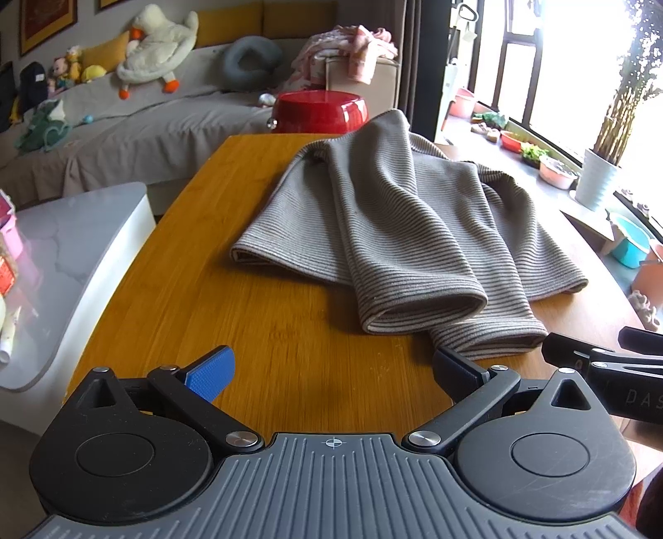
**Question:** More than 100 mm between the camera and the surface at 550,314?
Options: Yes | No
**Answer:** Yes

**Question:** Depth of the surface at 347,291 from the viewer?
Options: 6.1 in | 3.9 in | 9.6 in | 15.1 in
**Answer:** 9.6 in

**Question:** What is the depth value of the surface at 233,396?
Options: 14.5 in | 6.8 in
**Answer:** 6.8 in

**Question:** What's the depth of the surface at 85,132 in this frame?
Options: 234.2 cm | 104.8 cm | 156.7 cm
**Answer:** 104.8 cm

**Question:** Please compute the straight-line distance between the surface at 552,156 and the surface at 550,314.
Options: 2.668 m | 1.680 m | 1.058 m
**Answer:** 2.668 m

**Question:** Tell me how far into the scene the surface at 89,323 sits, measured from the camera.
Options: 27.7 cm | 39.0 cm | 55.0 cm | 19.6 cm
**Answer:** 39.0 cm

